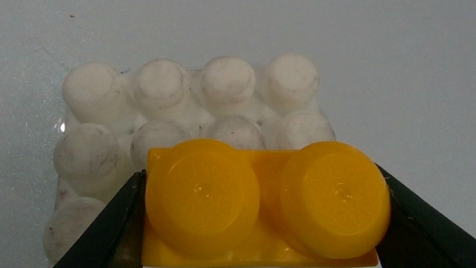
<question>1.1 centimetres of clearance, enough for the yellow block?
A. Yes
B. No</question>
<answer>B</answer>
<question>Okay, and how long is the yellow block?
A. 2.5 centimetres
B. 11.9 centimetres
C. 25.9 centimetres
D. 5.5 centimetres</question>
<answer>D</answer>
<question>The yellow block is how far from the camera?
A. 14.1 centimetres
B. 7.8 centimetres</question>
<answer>B</answer>
